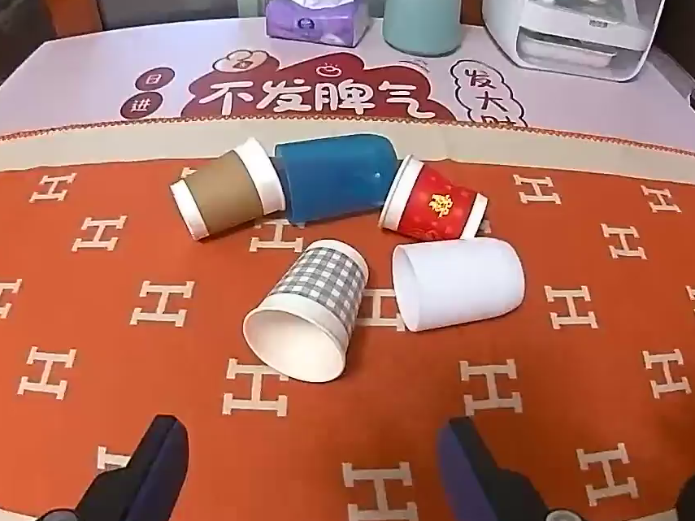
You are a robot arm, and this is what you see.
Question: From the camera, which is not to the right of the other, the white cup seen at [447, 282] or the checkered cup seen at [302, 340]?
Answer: the checkered cup

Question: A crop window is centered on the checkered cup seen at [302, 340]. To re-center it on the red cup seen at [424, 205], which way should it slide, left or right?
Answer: right

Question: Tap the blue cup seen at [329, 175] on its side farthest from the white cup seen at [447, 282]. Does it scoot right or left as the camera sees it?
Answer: right

